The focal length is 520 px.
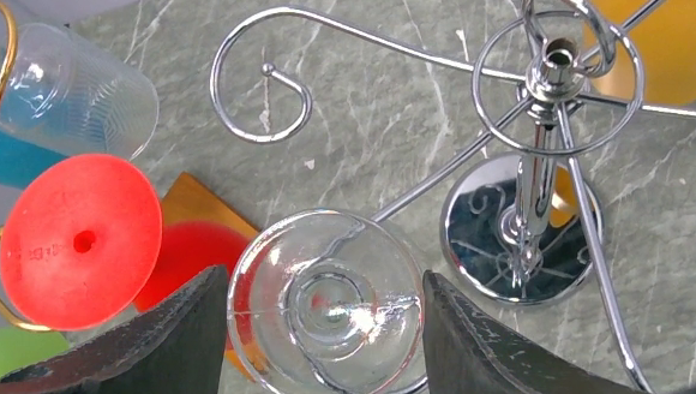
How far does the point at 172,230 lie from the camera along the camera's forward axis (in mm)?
290

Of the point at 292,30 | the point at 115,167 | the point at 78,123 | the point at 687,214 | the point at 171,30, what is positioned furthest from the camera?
the point at 171,30

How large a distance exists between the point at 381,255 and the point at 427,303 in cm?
2.4

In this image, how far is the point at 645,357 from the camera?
430 millimetres

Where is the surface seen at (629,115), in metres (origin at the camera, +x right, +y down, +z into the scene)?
(0.096, -0.027, 0.176)

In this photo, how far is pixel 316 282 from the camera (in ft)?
0.49

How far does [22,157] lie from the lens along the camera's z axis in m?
0.34

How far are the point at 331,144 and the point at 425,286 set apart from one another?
43.1 centimetres

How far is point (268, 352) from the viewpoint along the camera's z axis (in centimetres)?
14.6

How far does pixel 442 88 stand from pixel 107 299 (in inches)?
16.24

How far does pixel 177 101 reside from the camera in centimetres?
62.8

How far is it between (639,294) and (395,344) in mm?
385

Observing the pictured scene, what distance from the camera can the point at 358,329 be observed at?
14.6 cm

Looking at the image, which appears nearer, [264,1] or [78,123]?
[78,123]

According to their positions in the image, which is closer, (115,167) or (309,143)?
(115,167)

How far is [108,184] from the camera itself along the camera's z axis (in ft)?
0.72

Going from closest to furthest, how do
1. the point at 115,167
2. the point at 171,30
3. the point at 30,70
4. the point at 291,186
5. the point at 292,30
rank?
1. the point at 115,167
2. the point at 30,70
3. the point at 291,186
4. the point at 292,30
5. the point at 171,30

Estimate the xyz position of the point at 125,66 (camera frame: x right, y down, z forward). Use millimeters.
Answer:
(-140, -82, 328)

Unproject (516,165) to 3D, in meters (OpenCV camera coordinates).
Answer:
(0.156, -0.029, 0.481)

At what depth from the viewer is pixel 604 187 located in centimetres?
47.1

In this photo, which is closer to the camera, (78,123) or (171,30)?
(78,123)

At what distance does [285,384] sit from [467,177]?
0.38 m

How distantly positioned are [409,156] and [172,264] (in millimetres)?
312
